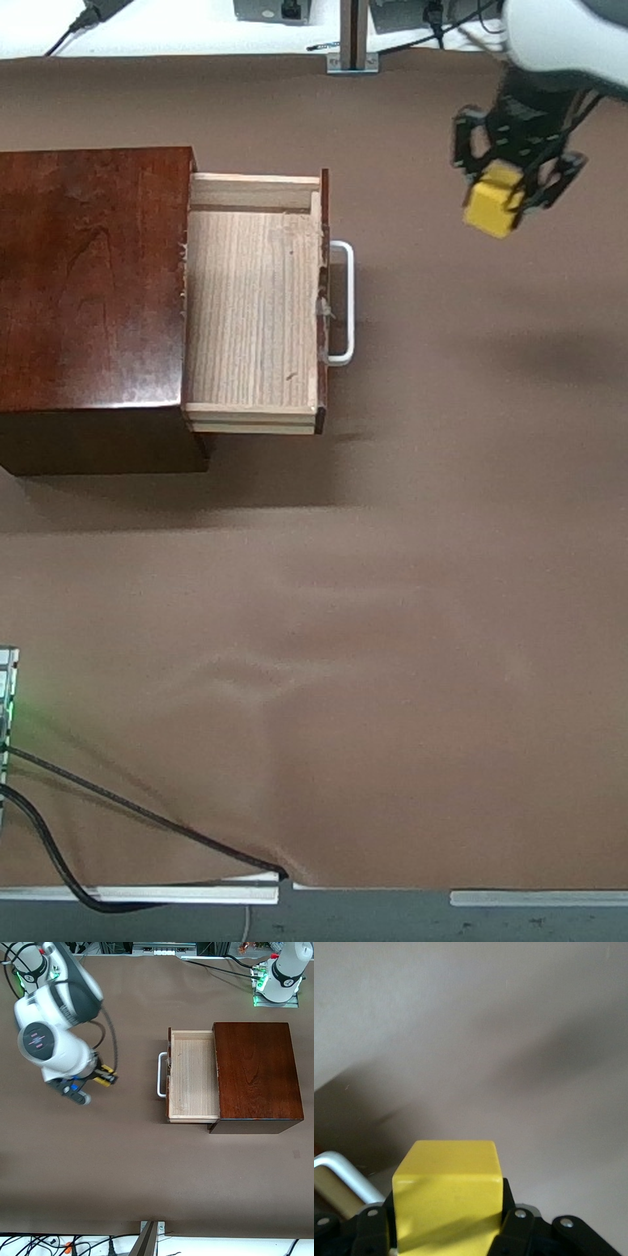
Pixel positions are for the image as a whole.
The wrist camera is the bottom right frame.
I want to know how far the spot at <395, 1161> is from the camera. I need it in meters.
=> Roughly 0.439 m.
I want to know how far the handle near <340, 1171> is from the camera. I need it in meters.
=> Roughly 0.302 m.
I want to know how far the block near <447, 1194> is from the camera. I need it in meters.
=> Roughly 0.125 m.
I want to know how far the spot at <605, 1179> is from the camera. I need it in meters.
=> Roughly 0.453 m.
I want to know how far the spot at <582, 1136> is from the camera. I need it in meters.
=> Roughly 0.417 m.
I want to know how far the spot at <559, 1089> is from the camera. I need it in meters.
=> Roughly 0.385 m.
